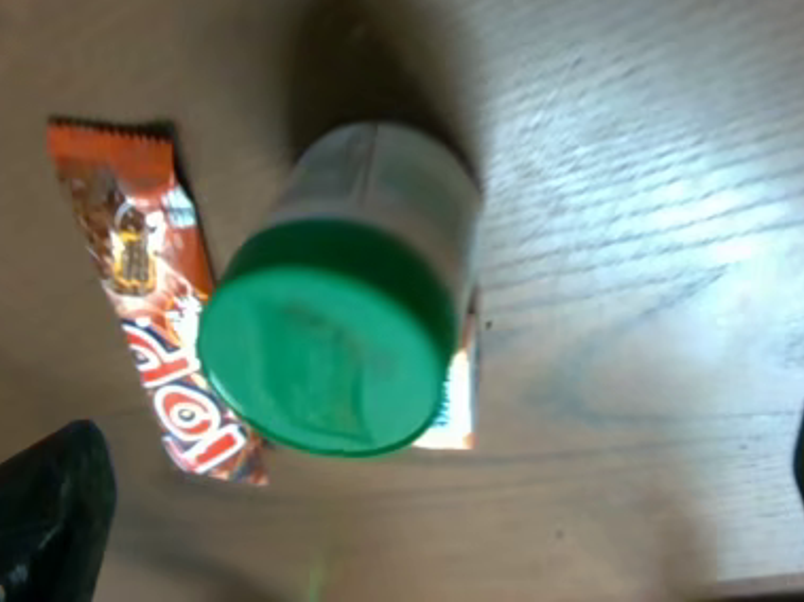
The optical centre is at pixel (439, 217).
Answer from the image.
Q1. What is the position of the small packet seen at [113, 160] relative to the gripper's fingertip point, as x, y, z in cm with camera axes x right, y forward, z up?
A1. [-11.6, 15.0, 5.5]

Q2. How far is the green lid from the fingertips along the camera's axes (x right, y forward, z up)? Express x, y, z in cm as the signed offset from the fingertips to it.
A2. [-2.8, 7.5, 0.3]

